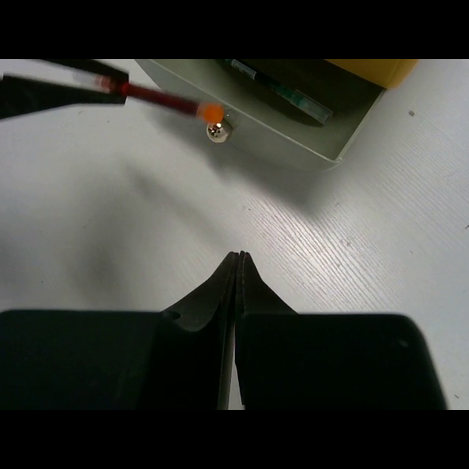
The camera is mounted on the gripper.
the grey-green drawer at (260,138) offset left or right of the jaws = 12 mm to the right
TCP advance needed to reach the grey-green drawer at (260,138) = 140 mm
